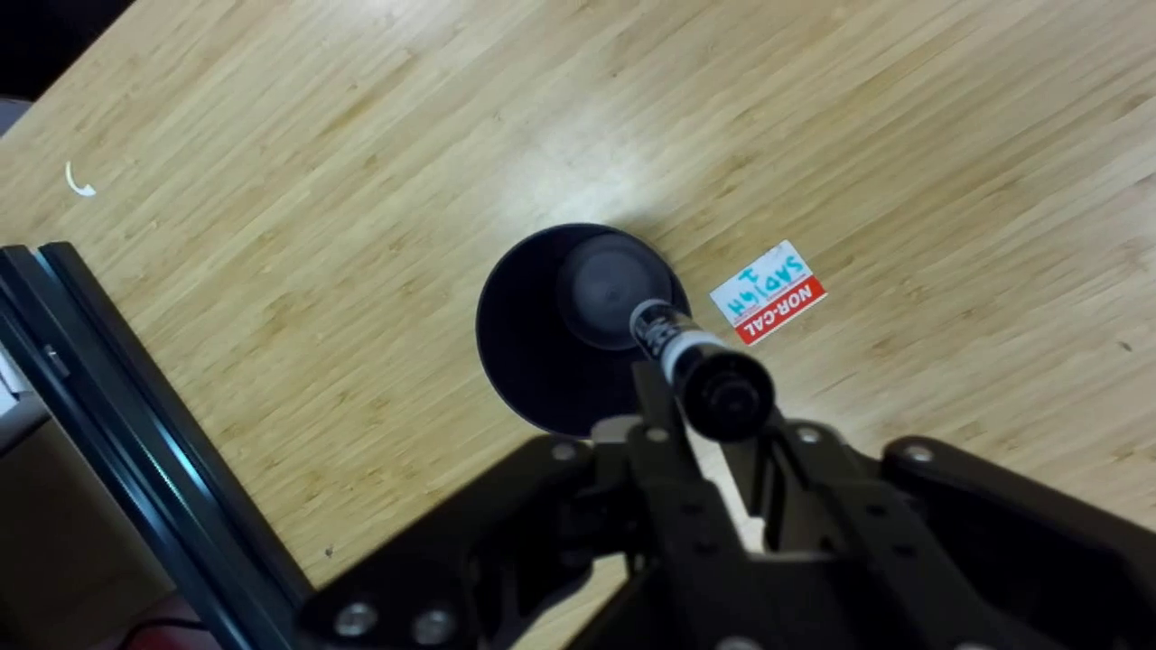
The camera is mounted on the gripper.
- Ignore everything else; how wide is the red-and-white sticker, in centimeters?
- 5.1 centimetres
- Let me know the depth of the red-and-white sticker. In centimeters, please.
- 36.5 centimetres
